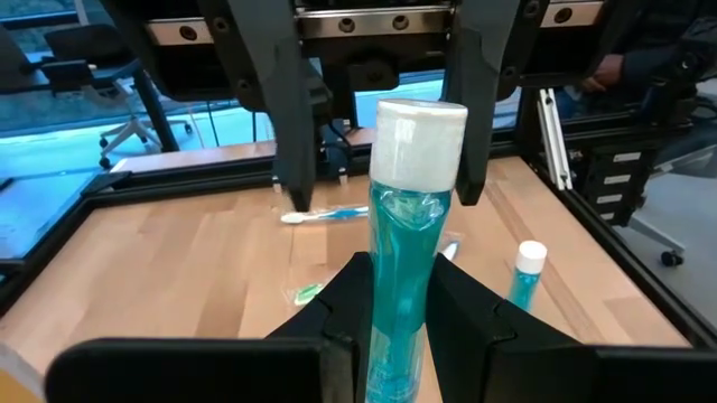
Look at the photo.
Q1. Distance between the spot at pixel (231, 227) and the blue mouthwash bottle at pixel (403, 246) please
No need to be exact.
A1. 48 centimetres

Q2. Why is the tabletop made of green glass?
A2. It isn't green glass; the tabletop looks like light brown wood.

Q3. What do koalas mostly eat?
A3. Koalas mostly eat eucalyptus leaves.

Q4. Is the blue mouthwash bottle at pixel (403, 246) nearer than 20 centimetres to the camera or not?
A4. Yes

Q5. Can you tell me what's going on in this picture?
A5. Black gripper fingers hold a white-capped bottle of teal liquid above a wooden tabletop, with a similar small bottle and a packaged toothbrush behind it.

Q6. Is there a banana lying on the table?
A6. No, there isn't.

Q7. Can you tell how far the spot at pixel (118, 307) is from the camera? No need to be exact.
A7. 42 centimetres

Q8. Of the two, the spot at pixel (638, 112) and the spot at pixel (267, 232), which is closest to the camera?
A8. The spot at pixel (267, 232)

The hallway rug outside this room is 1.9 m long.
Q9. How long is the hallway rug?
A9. 1.9 m

